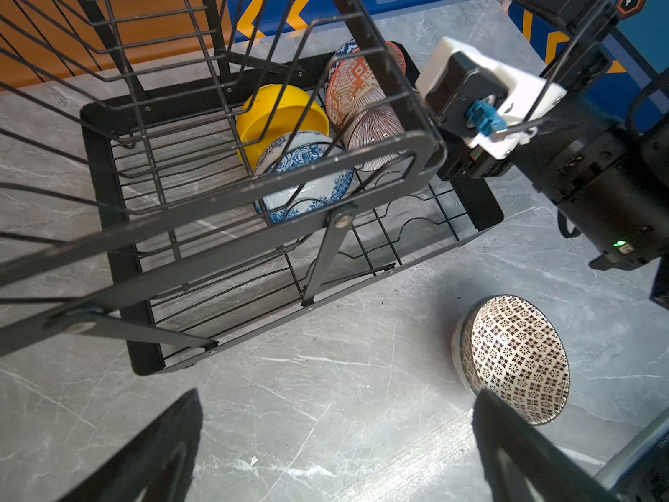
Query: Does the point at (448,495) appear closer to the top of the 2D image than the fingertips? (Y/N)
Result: N.
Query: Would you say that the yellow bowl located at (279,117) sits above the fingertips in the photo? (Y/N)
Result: Y.
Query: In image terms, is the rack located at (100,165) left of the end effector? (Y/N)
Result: Y.
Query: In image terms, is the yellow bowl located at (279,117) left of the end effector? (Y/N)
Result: Y.
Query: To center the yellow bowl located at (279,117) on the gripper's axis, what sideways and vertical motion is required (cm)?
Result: Left 5.9 centimetres, then up 6.8 centimetres.
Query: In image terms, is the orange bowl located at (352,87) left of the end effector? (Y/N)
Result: N.
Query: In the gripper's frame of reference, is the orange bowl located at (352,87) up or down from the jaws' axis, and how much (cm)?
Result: Up 9.5 centimetres.
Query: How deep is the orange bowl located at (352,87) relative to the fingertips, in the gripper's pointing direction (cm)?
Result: 31.2 centimetres.
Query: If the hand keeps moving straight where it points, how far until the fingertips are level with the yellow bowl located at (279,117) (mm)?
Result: 255 millimetres.
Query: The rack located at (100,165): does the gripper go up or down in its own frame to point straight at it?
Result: Up.
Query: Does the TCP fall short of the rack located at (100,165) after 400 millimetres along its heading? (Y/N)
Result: N.
